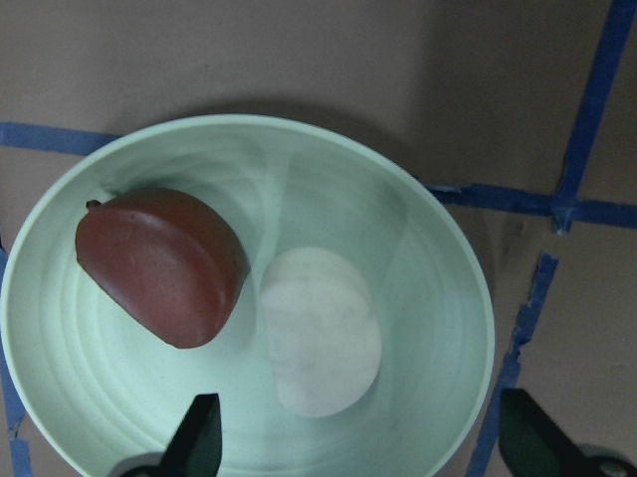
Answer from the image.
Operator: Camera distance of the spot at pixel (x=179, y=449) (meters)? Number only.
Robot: 0.114
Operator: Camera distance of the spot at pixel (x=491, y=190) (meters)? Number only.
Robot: 0.190
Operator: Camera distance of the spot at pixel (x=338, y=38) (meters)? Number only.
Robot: 0.170
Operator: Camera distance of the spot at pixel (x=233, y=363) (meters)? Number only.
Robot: 0.216
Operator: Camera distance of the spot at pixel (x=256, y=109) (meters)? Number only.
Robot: 0.179
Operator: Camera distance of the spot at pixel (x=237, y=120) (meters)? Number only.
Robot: 0.153
